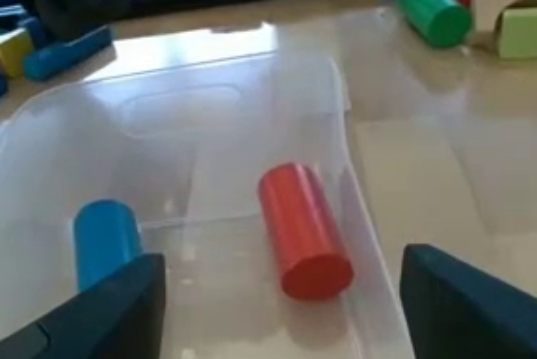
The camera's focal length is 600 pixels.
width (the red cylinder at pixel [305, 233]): 2.8 cm
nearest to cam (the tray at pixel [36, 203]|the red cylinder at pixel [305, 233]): the red cylinder
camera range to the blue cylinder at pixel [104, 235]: 26.1 cm
